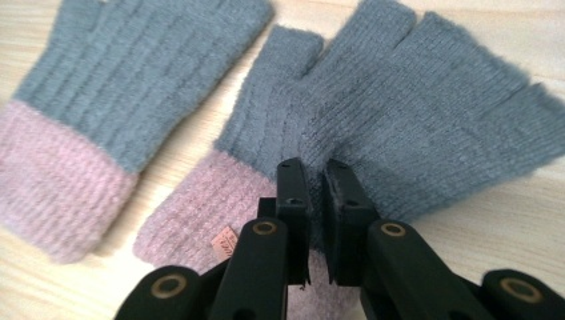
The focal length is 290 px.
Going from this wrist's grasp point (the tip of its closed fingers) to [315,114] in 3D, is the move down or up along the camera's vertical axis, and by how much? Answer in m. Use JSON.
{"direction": "up", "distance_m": 0.022}

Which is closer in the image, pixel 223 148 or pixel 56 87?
pixel 223 148

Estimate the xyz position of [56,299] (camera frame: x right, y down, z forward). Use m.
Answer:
(-0.111, 0.069, 0.142)

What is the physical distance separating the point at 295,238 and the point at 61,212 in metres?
0.114

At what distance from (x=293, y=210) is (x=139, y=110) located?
97 millimetres

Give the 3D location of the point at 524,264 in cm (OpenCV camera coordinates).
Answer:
(8.6, 3.7, 10.2)

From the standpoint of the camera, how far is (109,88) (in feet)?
0.453

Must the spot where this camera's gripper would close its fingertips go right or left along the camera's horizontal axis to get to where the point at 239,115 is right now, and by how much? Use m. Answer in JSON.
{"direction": "left", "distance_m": 0.026}

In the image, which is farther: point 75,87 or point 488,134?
point 75,87

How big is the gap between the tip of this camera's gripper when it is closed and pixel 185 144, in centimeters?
6.3

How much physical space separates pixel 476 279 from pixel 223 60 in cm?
13.5

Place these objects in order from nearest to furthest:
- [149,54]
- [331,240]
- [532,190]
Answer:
[331,240]
[532,190]
[149,54]

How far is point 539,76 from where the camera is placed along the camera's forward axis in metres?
0.098

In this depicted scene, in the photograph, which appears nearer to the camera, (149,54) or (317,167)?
(317,167)

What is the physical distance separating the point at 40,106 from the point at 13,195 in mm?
44

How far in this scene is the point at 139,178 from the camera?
0.142 meters

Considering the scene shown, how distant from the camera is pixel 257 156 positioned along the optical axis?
0.107 meters

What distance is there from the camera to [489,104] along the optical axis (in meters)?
0.091

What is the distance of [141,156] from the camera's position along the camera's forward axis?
0.127 meters

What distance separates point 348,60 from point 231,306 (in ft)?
0.291

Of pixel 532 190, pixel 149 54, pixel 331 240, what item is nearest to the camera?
pixel 331 240

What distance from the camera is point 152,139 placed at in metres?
0.128

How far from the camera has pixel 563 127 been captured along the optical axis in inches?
3.34

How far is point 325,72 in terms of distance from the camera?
4.16 inches

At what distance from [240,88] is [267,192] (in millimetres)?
59

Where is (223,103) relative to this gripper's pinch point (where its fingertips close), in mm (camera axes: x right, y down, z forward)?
(-37, -33, 25)

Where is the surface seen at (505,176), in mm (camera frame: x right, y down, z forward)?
(71, 5, 92)
